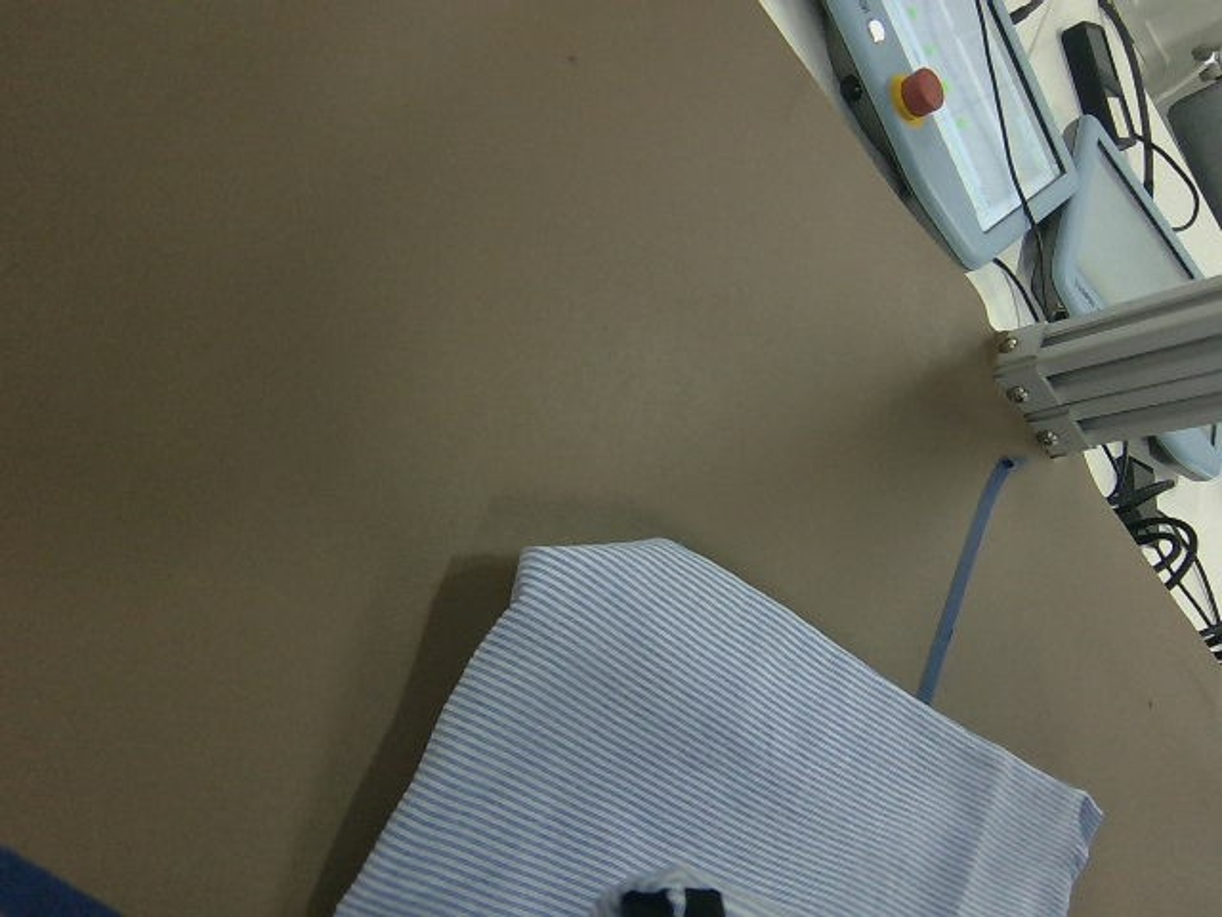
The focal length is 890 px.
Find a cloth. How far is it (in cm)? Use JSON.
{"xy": [646, 715], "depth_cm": 27.7}
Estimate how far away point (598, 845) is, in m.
0.259
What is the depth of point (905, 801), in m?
0.349
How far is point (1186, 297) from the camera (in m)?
0.389
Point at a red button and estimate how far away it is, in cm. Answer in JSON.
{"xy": [923, 94], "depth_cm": 57.4}
